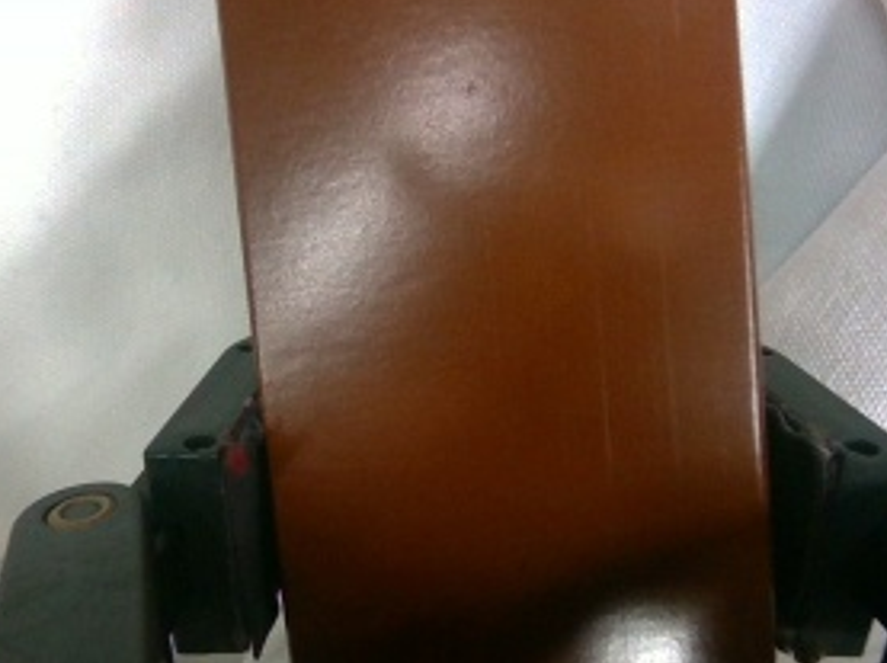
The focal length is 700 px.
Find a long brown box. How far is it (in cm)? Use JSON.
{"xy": [485, 116], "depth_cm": 7.0}
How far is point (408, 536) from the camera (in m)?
0.074
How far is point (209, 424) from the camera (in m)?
0.076
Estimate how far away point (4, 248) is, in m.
0.127
